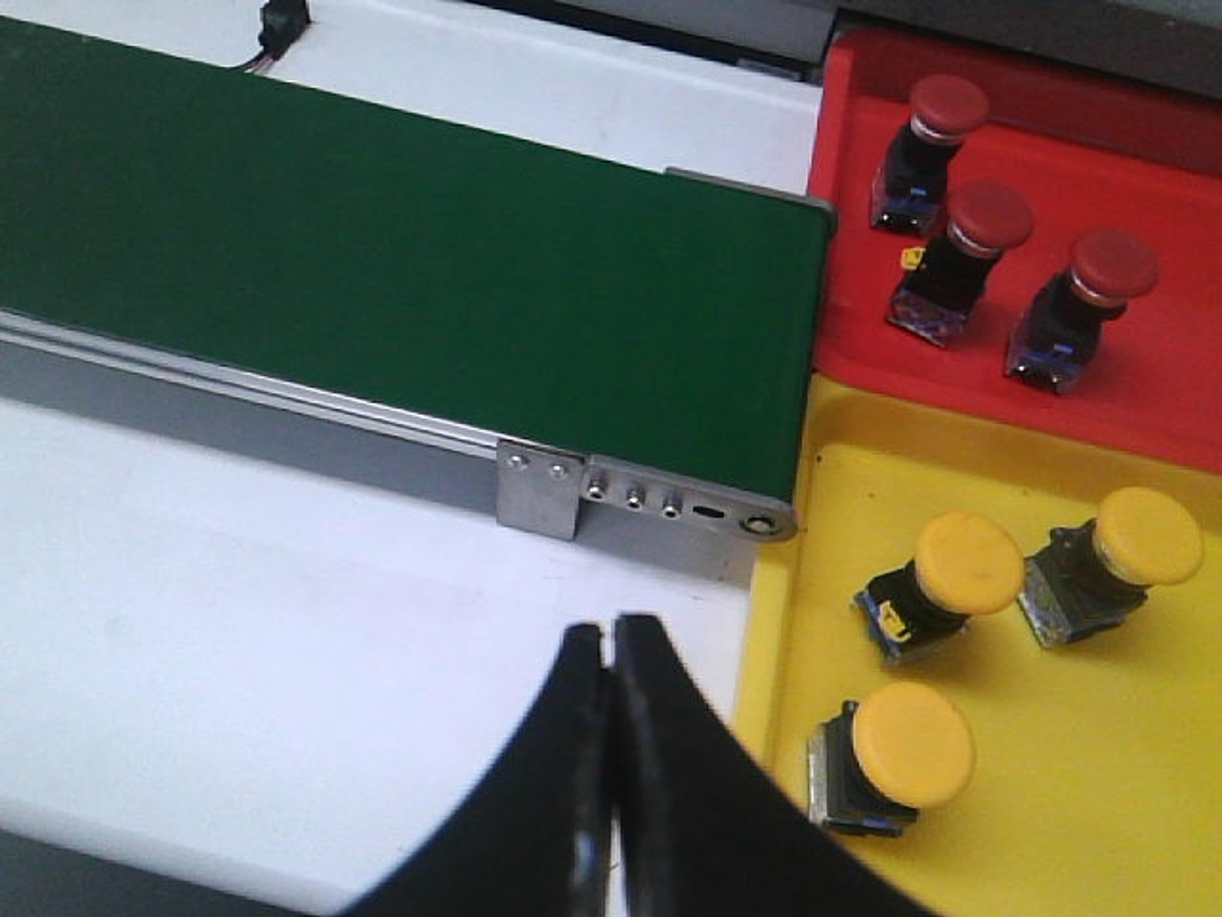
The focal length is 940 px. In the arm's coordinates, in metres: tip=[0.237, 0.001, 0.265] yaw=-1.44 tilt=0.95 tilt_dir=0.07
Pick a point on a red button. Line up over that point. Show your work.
Red button: at (948, 104)
Going straight down, the gripper lands: below the picture
Gap right in the picture: about 0.173 m
Gap up in the picture: about 0.342 m
Picture right, in the arm's axes = (cos(yaw), sin(yaw)) = (cos(-1.44), sin(-1.44)) = (0.130, -0.991)
Picture up, in the arm's axes = (-sin(yaw), cos(yaw)) = (0.991, 0.130)
Move = gap right * picture right + gap up * picture up = 0.173 * (0.130, -0.991) + 0.342 * (0.991, 0.130) = (0.361, -0.127) m
Target = tip + move = (0.237, 0.001) + (0.361, -0.127) = (0.598, -0.126) m
Length of the move = sqrt(0.361^2 + (-0.127)^2) = 0.383 m
Already lined up (within 0.02 m)? 0.383 >= 0.02, so no
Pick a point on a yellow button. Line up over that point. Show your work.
Yellow button: at (913, 749)
Going straight down, the gripper lands: below the picture
Gap right in the picture: about 0.105 m
Gap up in the picture: about 0.044 m
Picture right, in the arm's axes = (cos(yaw), sin(yaw)) = (cos(-1.44), sin(-1.44)) = (0.130, -0.991)
Picture up, in the arm's axes = (-sin(yaw), cos(yaw)) = (0.991, 0.130)
Move = gap right * picture right + gap up * picture up = 0.105 * (0.130, -0.991) + 0.044 * (0.991, 0.130) = (0.057, -0.098) m
Target = tip + move = (0.237, 0.001) + (0.057, -0.098) = (0.294, -0.097) m
Length of the move = sqrt(0.057^2 + (-0.098)^2) = 0.113 m
Already lined up (within 0.02 m)? 0.113 >= 0.02, so no
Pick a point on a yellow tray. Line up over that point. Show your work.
Yellow tray: at (1089, 812)
Going straight down, the gripper lands: below the picture
Gap right in the picture: about 0.198 m
Gap up in the picture: about 0.043 m
Picture right, in the arm's axes = (cos(yaw), sin(yaw)) = (cos(-1.44), sin(-1.44)) = (0.130, -0.991)
Picture up, in the arm's axes = (-sin(yaw), cos(yaw)) = (0.991, 0.130)
Move = gap right * picture right + gap up * picture up = 0.198 * (0.130, -0.991) + 0.043 * (0.991, 0.130) = (0.068, -0.191) m
Target = tip + move = (0.237, 0.001) + (0.068, -0.191) = (0.305, -0.190) m
Length of the move = sqrt(0.068^2 + (-0.191)^2) = 0.203 m
Already lined up (within 0.02 m)? 0.203 >= 0.02, so no
